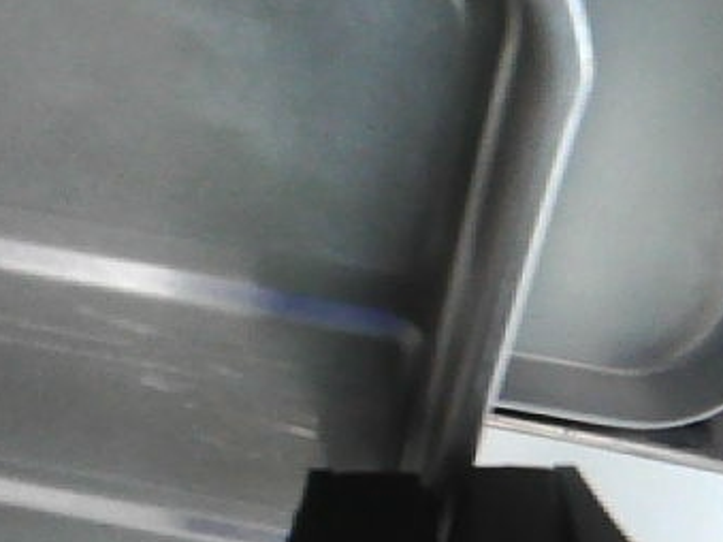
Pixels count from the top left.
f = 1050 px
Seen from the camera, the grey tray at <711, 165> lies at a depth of 24.0 cm.
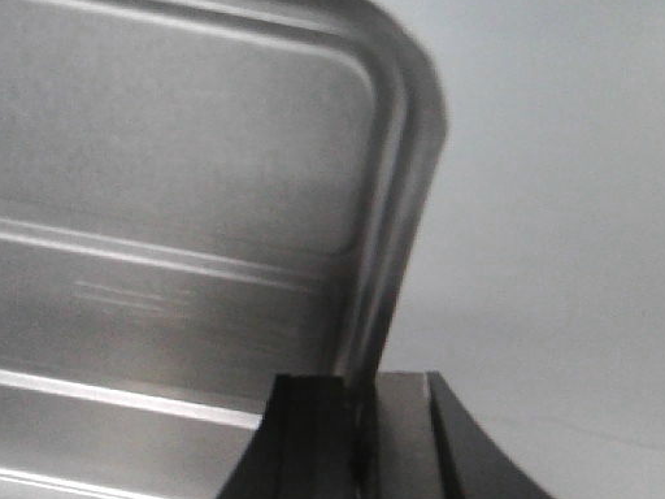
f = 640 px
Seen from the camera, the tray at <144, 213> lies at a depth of 13.3 cm.
